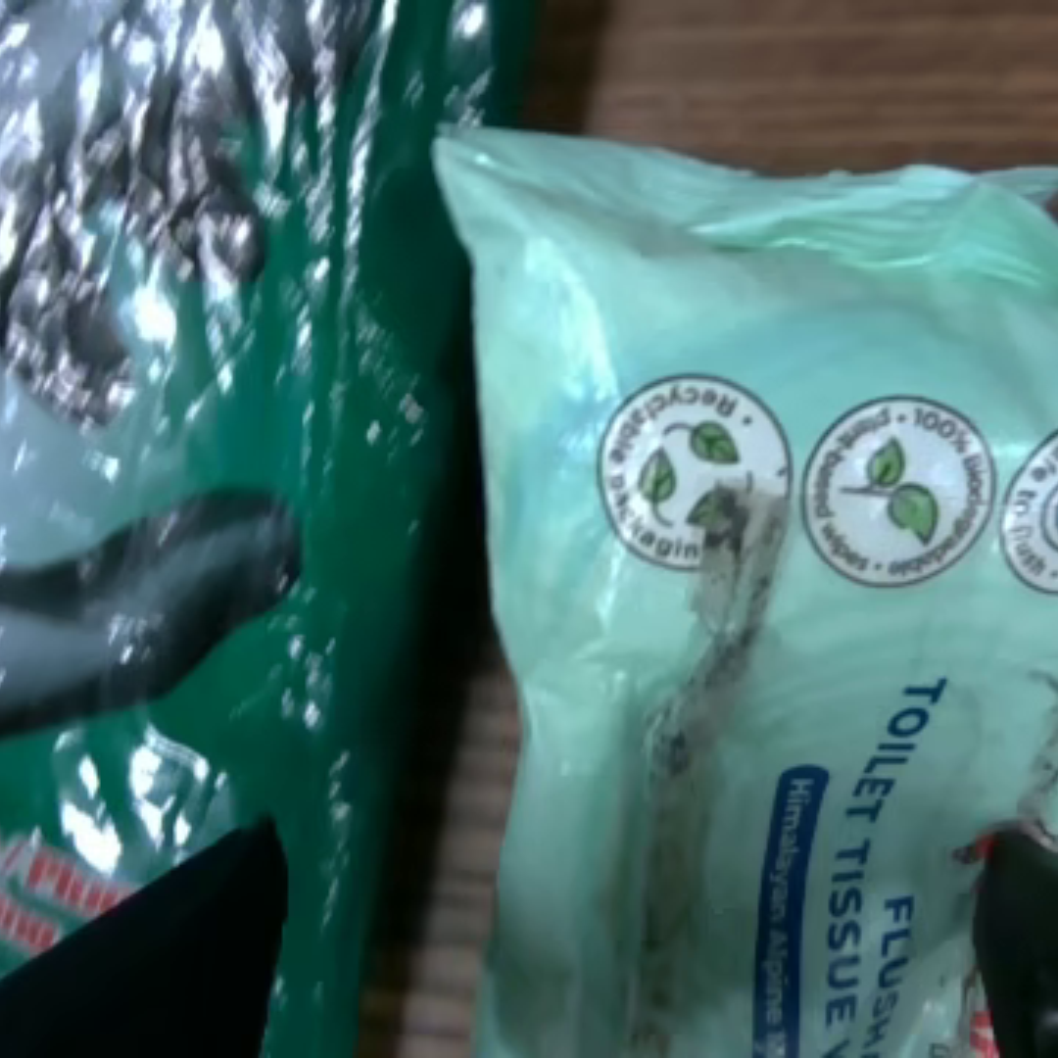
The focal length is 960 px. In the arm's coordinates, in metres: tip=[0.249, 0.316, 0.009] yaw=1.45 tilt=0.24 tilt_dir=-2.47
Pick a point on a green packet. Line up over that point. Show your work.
Green packet: pixel (924, 454)
Where the gripper would land: (629, 875)
Offset right in the image ≈ 0.024 m
Offset up in the image ≈ 0.044 m
Image right, in the arm's axes = (cos(yaw), sin(yaw)) = (cos(1.45), sin(1.45)) = (0.121, 0.993)
Image up, in the arm's axes = (-sin(yaw), cos(yaw)) = (-0.993, 0.121)
Move = offset right × image right + offset up × image up = 0.024 × (0.121, 0.993) + 0.044 × (-0.993, 0.121) = (-0.041, 0.029) m
New position = tip + move = (0.249, 0.316) + (-0.041, 0.029) = (0.208, 0.345) m
Distance to move = √((-0.041)² + 0.029²) = 0.050 m
Already lined up (within 0.02 m)? 0.050 ≥ 0.02, so no
